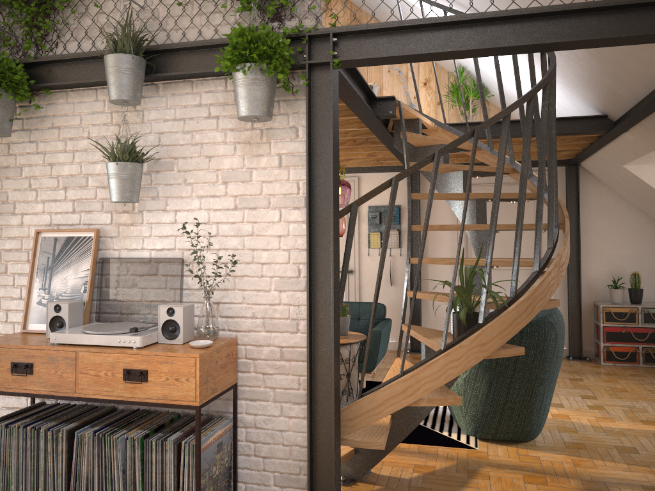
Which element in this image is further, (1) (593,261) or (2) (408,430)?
(1) (593,261)

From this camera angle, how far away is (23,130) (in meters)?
3.35

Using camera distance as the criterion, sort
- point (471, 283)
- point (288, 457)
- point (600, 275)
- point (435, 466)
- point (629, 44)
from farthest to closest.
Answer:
point (600, 275) → point (435, 466) → point (471, 283) → point (288, 457) → point (629, 44)

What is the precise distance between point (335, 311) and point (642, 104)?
261 centimetres

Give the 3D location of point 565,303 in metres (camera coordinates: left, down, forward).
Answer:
(-2.94, 1.02, 6.98)

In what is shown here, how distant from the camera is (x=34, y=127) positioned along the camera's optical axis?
3.33 metres

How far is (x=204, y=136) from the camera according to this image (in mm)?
3059

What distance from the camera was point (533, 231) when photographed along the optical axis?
709 centimetres

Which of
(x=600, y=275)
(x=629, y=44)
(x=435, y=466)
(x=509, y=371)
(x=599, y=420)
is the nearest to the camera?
(x=629, y=44)

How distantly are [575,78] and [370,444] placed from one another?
329cm

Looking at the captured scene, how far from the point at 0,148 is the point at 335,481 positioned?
106 inches

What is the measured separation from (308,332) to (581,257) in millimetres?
5267

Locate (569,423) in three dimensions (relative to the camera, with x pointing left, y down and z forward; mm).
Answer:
(-1916, 1600, 4485)

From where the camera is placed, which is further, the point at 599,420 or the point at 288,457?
the point at 599,420

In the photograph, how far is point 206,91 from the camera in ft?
10.1

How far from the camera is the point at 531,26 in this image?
2.62 metres

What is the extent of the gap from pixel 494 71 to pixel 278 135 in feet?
12.4

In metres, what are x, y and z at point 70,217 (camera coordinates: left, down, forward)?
(1.47, -0.03, 3.25)

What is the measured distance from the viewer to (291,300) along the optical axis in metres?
2.91

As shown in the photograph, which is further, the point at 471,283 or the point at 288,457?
the point at 471,283

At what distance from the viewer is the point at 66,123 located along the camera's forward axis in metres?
3.28

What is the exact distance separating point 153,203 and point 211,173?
14.9 inches

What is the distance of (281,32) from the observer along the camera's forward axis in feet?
9.24
